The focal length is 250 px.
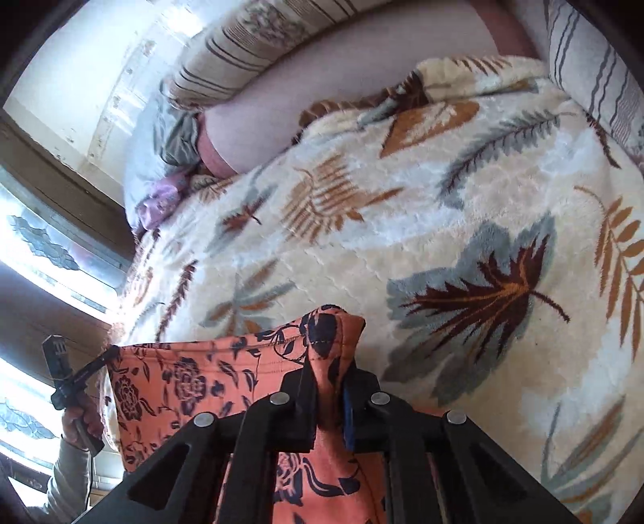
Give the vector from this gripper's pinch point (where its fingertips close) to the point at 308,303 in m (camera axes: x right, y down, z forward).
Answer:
(-0.018, -0.017, 0.115)

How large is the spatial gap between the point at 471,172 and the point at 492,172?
0.077 ft

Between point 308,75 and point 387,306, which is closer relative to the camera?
point 387,306

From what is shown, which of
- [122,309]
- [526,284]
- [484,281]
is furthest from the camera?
[122,309]

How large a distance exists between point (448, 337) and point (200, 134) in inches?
25.55

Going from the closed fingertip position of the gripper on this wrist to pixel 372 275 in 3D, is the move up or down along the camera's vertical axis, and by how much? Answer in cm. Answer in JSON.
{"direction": "up", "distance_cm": 4.3}

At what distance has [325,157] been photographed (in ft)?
1.10

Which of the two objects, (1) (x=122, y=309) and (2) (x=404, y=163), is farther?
(1) (x=122, y=309)

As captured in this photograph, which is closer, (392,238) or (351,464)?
(351,464)

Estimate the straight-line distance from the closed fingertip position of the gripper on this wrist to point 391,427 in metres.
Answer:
0.07

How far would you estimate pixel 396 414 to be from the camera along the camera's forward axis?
0.224ft

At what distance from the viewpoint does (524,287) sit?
135 millimetres

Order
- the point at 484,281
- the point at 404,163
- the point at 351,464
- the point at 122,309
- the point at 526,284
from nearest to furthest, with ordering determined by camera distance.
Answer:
the point at 351,464 → the point at 526,284 → the point at 484,281 → the point at 404,163 → the point at 122,309

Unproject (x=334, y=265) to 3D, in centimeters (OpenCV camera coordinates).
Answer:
(0.8, -1.7, 24.5)

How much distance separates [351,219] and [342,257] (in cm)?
4.5

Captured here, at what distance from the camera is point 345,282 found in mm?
231

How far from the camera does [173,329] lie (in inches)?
14.81

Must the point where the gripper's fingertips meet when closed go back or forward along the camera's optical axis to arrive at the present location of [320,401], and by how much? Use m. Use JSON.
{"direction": "back", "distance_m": 0.036}

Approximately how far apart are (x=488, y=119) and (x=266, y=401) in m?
0.36

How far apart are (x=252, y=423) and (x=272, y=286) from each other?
0.22 m

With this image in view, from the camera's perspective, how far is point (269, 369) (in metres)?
0.17

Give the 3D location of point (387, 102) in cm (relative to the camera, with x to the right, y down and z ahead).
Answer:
(9.0, -26.6, 28.6)

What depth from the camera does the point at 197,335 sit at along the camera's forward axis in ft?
1.06

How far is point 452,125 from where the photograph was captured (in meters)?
0.24

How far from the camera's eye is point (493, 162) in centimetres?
18.6

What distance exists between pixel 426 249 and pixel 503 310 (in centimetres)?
8.5

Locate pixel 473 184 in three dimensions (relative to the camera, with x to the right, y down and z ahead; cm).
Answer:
(14.0, -9.4, 19.2)
